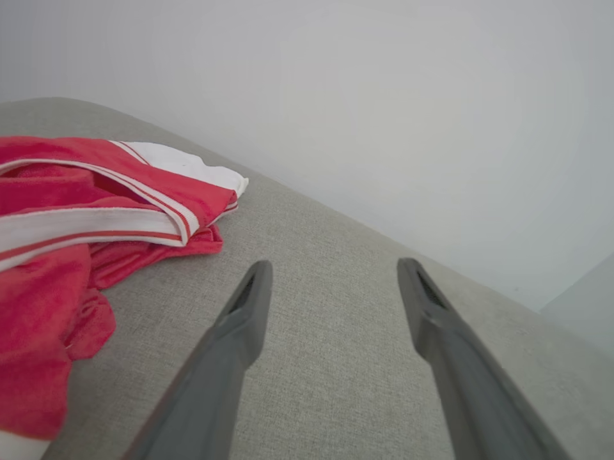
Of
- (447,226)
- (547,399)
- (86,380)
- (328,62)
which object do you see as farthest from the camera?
(447,226)

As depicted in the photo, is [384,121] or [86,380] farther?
[384,121]

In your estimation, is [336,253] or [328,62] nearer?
[336,253]

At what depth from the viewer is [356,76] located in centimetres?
46.5

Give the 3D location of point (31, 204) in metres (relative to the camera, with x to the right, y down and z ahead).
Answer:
(-0.139, -0.013, 0.167)

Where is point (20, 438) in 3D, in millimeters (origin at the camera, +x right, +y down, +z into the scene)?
(-116, 85, 132)

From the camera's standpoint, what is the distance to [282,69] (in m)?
0.465

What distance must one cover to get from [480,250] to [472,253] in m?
0.017

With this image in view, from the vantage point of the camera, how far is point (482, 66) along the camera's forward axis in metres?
0.447

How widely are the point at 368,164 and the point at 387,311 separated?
318 mm

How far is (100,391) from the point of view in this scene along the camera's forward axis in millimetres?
180

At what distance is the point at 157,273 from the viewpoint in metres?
0.243

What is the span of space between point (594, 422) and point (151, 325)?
0.428 meters

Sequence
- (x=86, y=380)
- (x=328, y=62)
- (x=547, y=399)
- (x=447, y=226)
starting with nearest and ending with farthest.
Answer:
1. (x=86, y=380)
2. (x=547, y=399)
3. (x=328, y=62)
4. (x=447, y=226)

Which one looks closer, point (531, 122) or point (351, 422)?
point (351, 422)

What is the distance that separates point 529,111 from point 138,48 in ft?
2.014

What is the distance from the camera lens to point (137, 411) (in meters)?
0.179

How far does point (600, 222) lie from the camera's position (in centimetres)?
59.3

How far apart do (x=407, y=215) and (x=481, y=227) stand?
6.38 inches

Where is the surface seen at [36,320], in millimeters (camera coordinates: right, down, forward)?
(-119, 40, 146)

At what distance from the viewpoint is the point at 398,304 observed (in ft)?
1.016

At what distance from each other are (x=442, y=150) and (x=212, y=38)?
40.0 centimetres

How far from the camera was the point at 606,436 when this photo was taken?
284 mm
